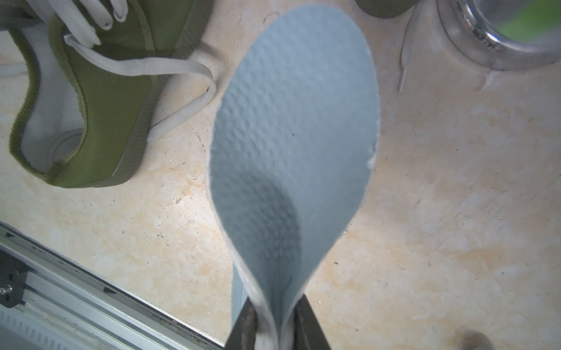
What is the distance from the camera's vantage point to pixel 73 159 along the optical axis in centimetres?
17.2

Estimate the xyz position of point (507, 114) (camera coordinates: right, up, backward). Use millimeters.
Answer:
(210, 60, -180)

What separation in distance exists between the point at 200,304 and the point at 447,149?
0.327 meters

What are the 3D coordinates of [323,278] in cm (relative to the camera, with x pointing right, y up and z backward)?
(5.4, -10.3, -23.0)

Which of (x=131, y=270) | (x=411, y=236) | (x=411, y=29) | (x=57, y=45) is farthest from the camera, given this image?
(x=131, y=270)

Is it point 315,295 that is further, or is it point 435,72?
point 315,295

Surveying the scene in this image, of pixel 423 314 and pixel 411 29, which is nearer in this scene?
pixel 411 29

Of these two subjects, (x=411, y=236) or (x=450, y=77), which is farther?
(x=411, y=236)

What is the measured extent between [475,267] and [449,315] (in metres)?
0.059

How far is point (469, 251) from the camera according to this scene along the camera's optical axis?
204 millimetres

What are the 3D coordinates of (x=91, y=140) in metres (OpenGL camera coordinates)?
(-0.158, 0.035, -0.166)

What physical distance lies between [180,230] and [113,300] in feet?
0.505

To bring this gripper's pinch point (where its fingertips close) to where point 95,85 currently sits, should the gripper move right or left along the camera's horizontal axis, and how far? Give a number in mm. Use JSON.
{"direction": "left", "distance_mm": 138}

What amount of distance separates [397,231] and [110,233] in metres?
0.351

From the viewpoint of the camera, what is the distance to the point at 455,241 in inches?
8.05

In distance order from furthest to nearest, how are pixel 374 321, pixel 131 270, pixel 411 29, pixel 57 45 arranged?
pixel 131 270 → pixel 374 321 → pixel 411 29 → pixel 57 45

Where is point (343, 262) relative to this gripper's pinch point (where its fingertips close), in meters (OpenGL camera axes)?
(0.074, -0.033, -0.128)

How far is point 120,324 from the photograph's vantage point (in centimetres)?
27.6

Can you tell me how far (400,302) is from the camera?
22.3 cm

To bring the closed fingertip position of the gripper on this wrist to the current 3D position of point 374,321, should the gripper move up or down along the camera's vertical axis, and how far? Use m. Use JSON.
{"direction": "down", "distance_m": 0.100}

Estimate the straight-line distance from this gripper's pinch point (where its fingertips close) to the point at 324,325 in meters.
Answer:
0.191

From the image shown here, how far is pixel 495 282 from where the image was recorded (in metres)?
0.206

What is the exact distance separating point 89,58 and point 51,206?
235 mm

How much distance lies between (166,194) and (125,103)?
0.104m

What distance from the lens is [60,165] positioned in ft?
0.572

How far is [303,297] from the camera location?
0.284 feet

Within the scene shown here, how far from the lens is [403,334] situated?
0.229 meters
